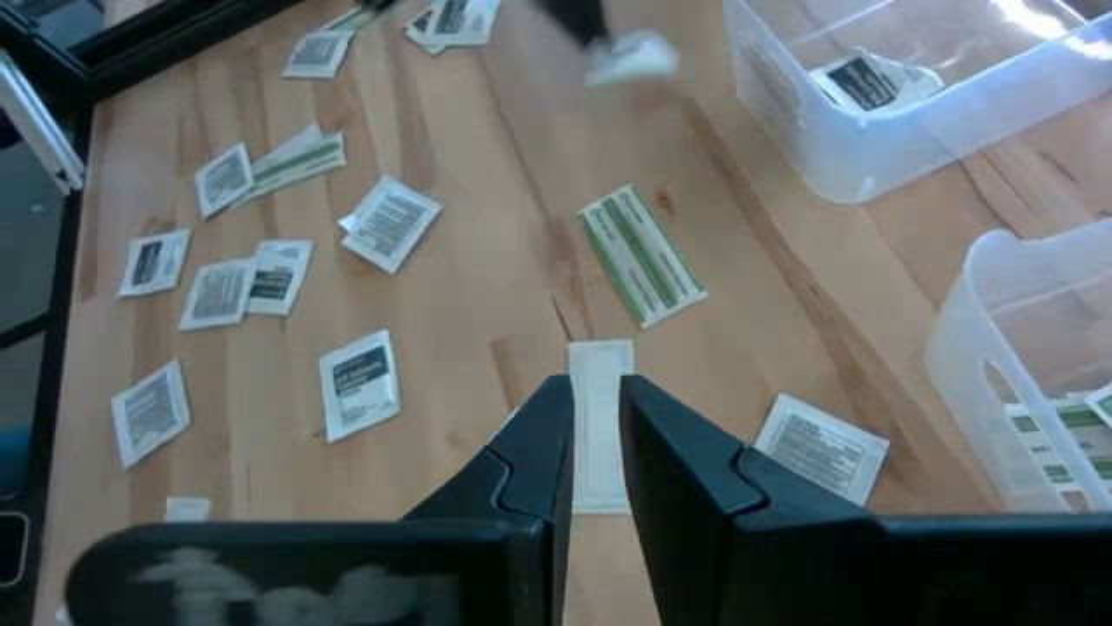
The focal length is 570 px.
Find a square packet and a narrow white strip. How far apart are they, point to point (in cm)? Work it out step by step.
Square packet: pixel (817, 442), depth ≈ 26.3 cm
Narrow white strip: pixel (598, 433), depth ≈ 29.3 cm
Offset across the image ≈ 10.0 cm
Depth offset = 29.3 - 26.3 = 3.0 cm
Total distance = sqrt(offset across the image^2 + depth offset^2) = sqrt(10.0^2 + 3.0^2) = 10.4 cm
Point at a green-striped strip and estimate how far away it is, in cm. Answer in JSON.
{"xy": [642, 258], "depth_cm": 32.7}
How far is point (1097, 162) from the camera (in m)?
0.282
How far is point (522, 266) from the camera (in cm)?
34.5
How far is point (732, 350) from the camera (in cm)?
29.2
